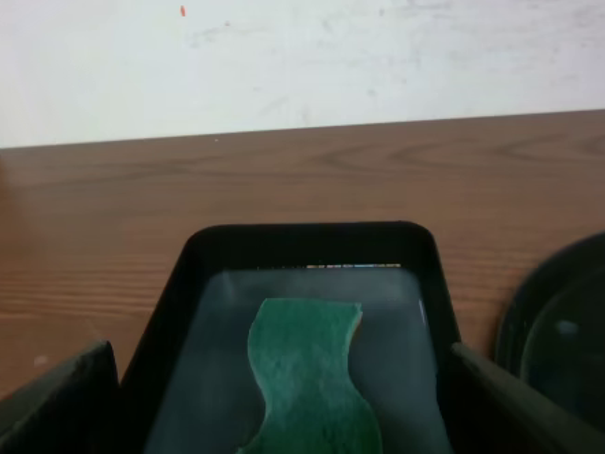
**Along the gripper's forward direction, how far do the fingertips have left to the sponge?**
8.1 cm

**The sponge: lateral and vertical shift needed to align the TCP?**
right 2.2 cm, then down 12.0 cm

